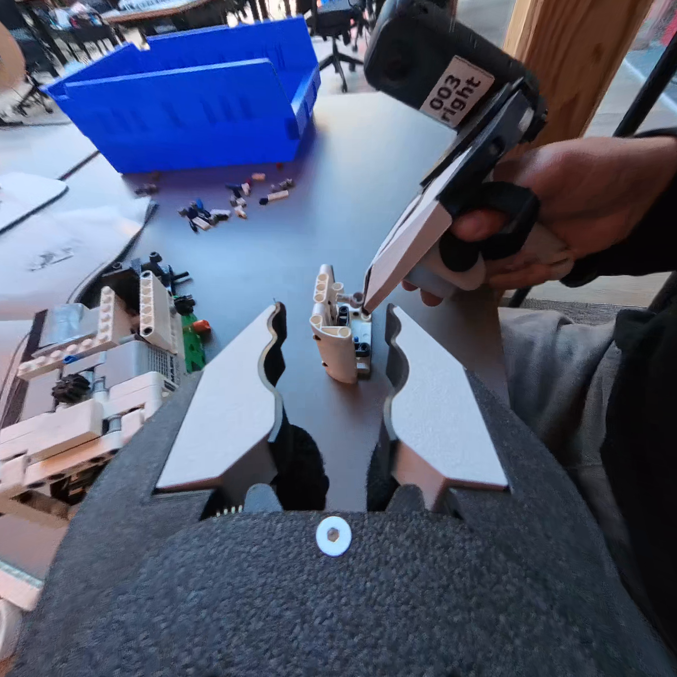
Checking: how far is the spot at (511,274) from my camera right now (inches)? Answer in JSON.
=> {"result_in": 8.0}
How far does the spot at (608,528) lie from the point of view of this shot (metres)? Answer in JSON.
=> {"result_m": 0.235}
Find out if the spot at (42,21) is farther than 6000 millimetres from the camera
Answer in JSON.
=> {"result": false}
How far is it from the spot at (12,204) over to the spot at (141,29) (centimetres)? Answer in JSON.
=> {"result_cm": 313.9}
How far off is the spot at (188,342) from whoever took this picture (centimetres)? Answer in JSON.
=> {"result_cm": 19.7}
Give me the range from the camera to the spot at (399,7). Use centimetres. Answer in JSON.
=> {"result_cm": 15.4}
